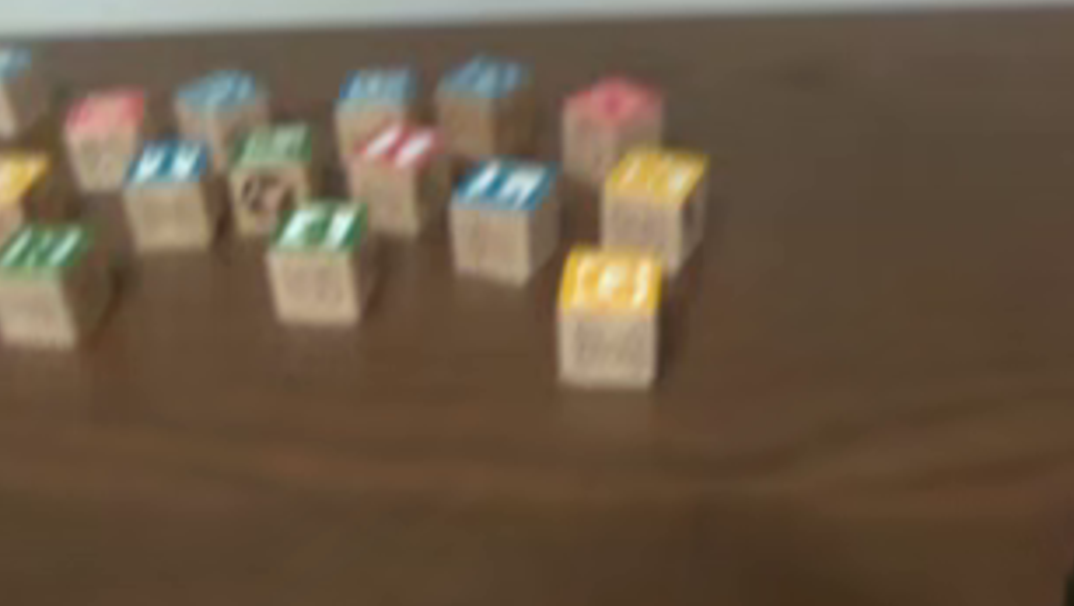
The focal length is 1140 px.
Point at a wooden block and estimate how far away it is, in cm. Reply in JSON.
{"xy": [613, 278], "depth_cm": 35.5}
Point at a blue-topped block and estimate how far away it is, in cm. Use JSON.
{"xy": [505, 187], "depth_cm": 40.4}
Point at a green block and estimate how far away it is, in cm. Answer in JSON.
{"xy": [327, 225], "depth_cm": 39.4}
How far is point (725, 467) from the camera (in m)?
0.324
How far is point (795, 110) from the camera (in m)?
0.501
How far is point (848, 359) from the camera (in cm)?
36.0
